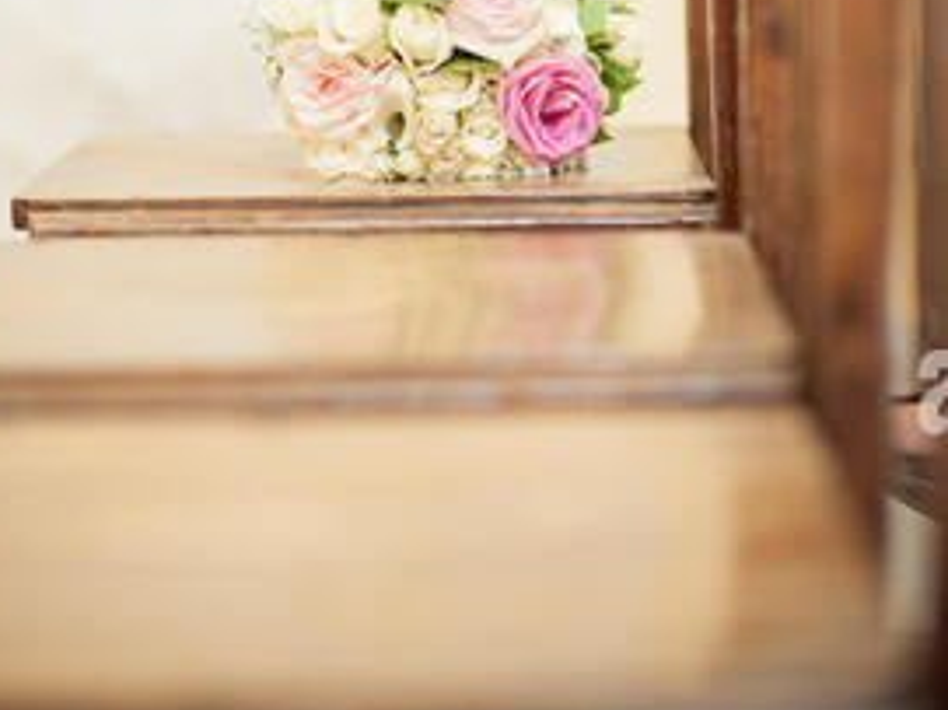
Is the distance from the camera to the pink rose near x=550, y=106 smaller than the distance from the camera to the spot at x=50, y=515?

no

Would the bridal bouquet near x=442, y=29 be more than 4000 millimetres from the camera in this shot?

no

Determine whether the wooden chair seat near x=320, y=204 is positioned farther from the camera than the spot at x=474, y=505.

yes

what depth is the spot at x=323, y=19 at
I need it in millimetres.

Roughly 1528 millimetres.

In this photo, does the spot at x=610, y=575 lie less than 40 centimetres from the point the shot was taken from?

no

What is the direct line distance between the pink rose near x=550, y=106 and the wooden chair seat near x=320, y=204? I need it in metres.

That's roughly 0.157 metres.

